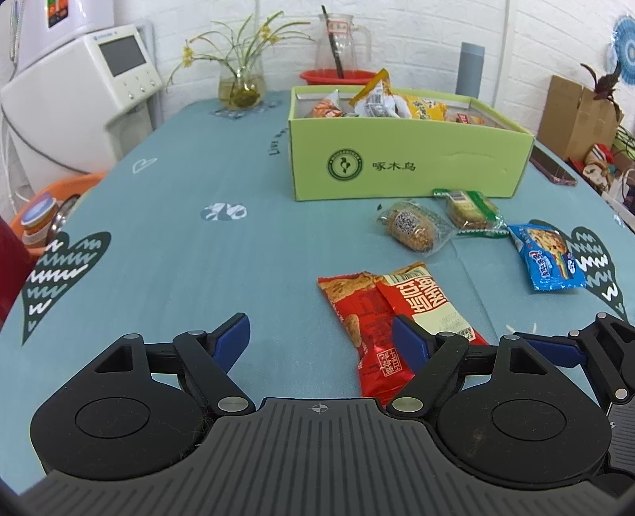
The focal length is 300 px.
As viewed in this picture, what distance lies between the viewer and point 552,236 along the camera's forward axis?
23.2 cm

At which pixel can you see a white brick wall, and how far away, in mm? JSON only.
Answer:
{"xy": [417, 24], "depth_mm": 564}

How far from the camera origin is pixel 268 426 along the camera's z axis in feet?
0.177

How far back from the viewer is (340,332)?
19.5 centimetres

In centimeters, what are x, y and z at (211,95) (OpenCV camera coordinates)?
(-30.2, -41.4, 68.1)

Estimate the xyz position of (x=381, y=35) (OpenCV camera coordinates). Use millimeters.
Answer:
(144, -536, 591)

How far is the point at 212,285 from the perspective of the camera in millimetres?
224

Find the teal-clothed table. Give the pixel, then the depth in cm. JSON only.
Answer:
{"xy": [190, 258], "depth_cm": 24.6}

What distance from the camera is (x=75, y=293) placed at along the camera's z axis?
0.208 meters

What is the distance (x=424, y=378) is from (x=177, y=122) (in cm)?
66.5

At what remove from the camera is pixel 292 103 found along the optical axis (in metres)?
0.296

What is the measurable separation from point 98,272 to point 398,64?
774 millimetres

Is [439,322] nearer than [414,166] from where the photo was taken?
Yes

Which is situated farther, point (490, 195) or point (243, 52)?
point (243, 52)

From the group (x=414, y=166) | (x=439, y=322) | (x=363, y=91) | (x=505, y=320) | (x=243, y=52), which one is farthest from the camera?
(x=243, y=52)

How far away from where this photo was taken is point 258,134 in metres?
0.457

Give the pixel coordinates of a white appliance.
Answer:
(79, 103)

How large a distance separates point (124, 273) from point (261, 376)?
169 mm

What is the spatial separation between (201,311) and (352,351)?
4.46 inches

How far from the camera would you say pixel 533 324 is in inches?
7.50
